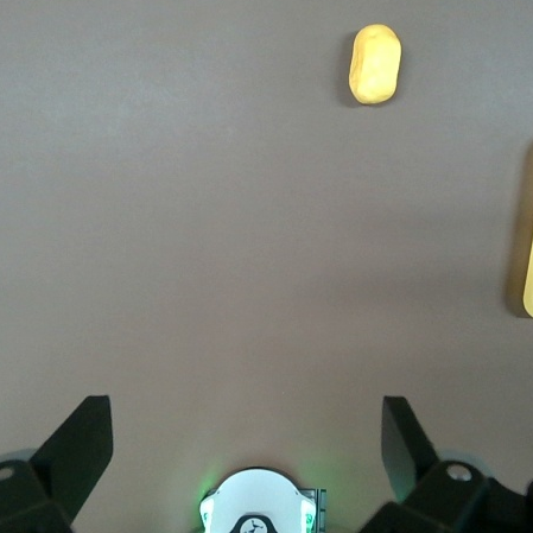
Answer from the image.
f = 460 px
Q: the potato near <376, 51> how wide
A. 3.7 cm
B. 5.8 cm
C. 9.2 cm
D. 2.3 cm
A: B
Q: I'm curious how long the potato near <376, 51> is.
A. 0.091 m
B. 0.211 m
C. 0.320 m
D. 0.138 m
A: A
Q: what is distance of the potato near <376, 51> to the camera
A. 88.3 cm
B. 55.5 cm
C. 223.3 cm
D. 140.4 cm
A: B
